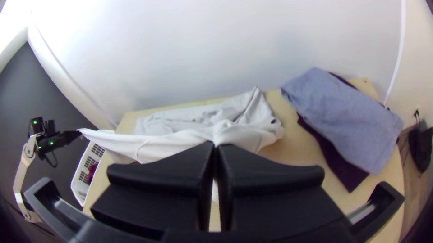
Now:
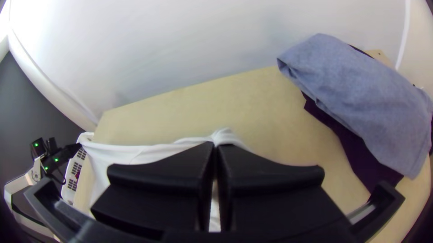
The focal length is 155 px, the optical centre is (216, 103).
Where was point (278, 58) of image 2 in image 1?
[281, 87]
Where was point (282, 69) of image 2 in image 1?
[283, 95]
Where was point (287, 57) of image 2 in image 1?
[288, 87]
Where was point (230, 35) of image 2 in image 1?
[247, 62]
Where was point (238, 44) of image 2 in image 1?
[253, 69]
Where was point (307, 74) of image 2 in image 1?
[299, 100]
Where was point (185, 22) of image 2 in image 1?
[213, 48]
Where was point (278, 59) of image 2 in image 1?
[281, 88]
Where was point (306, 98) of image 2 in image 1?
[299, 116]
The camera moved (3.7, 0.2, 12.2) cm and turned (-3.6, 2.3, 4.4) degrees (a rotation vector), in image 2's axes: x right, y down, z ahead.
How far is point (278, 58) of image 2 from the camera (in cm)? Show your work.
Match in image 1: (281, 87)
Lens distortion: too large to triangulate
Depth by eye ≈ 24.2 cm
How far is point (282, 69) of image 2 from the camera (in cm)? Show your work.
Match in image 1: (283, 95)
Lens distortion: too large to triangulate
Depth by eye ≈ 25.0 cm
